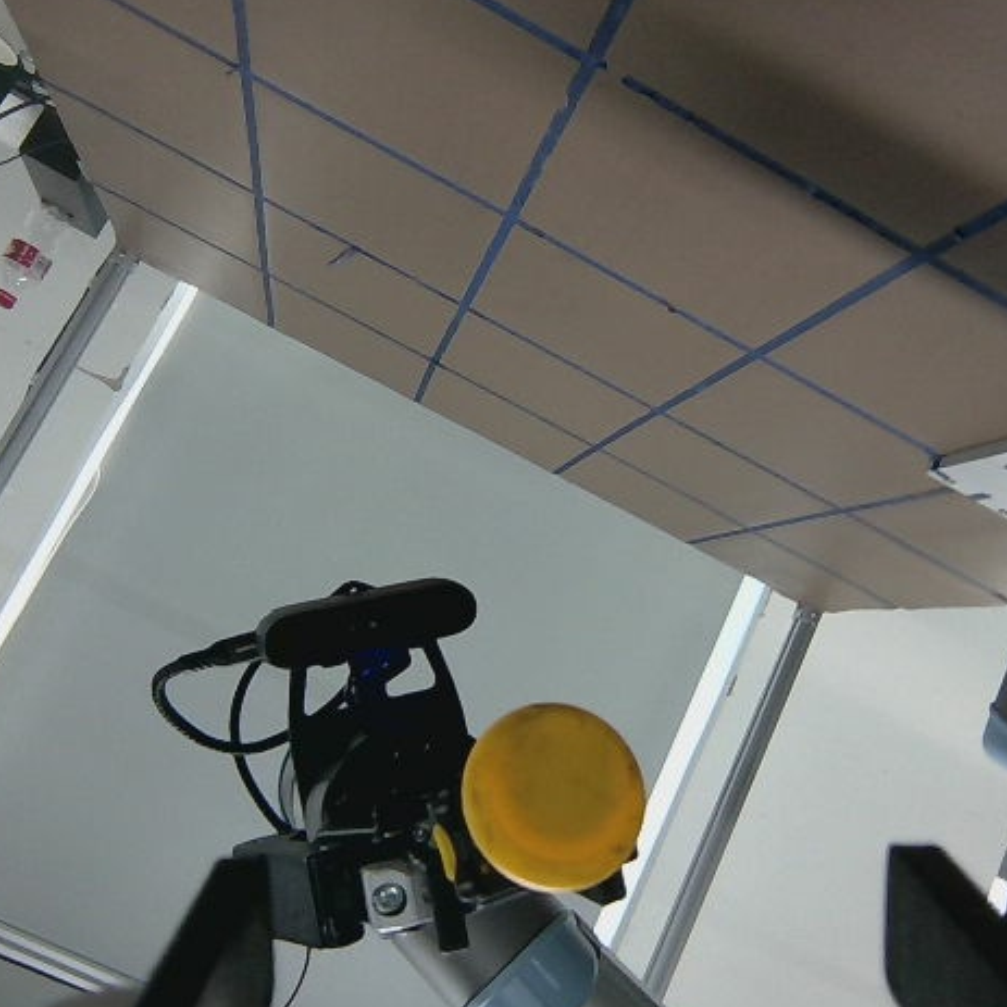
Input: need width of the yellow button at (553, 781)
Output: About 3.9 cm across.
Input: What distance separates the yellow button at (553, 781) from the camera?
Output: Depth: 21.4 cm.
